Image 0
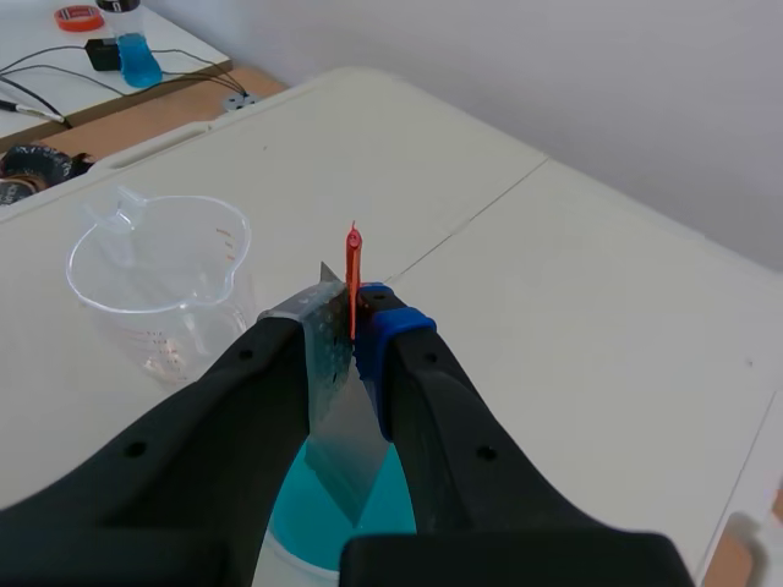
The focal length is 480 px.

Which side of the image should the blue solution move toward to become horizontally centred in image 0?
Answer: Right.
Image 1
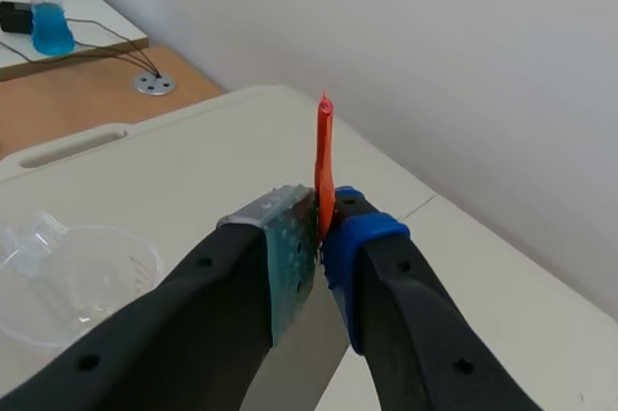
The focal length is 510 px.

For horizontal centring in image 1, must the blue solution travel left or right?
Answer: Right.
